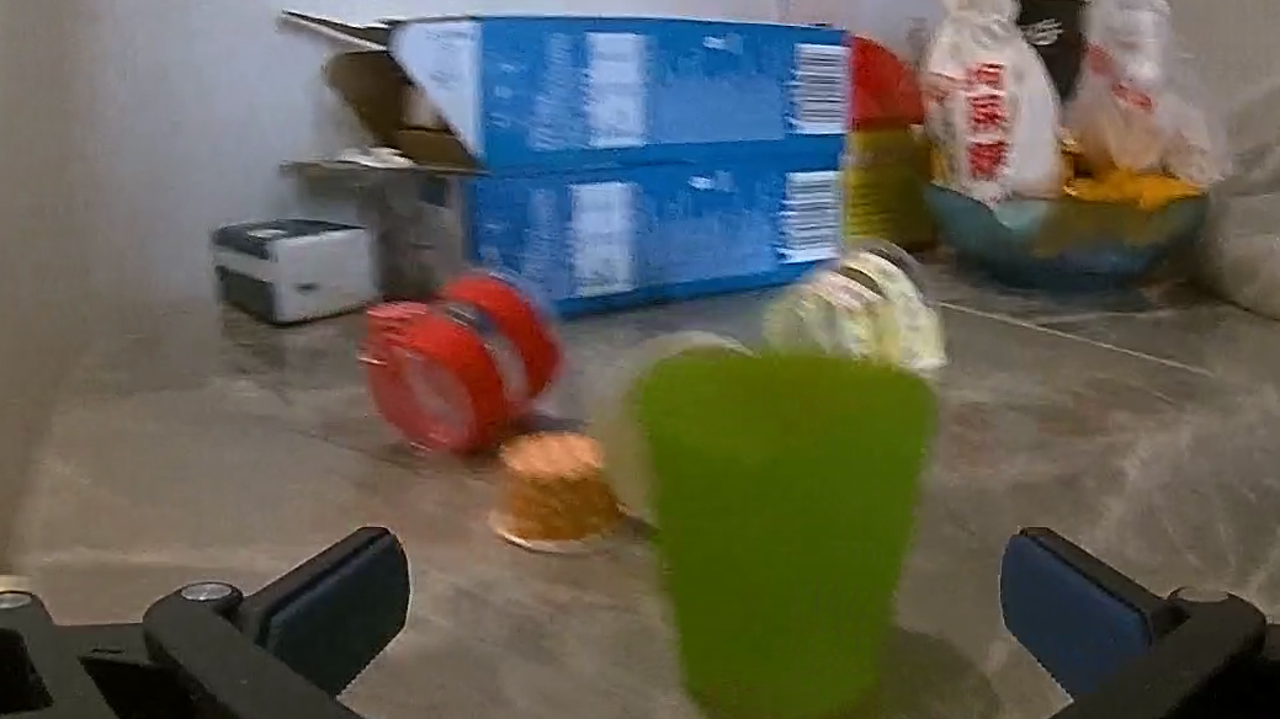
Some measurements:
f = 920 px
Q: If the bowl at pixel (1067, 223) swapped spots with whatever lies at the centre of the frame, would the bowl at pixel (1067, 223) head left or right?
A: left
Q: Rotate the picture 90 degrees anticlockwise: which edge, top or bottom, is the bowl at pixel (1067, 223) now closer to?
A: top
